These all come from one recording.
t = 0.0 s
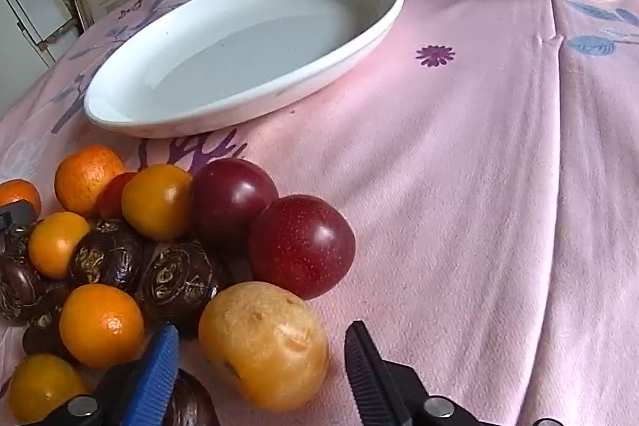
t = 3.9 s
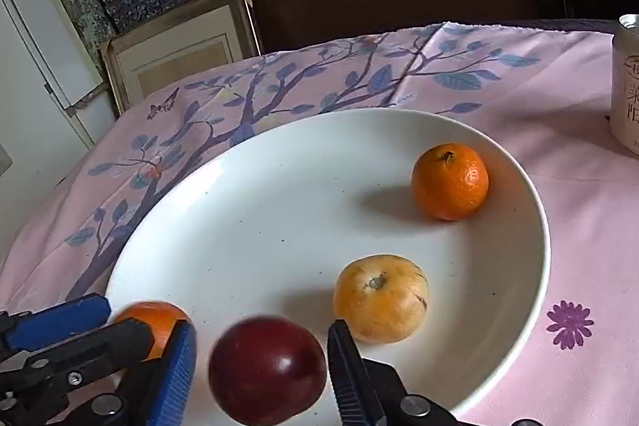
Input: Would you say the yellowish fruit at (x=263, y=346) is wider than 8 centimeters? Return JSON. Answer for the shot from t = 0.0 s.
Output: {"result": false}
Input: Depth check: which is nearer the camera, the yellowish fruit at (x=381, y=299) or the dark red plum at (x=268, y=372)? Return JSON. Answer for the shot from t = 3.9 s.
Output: {"result": "dark red plum"}
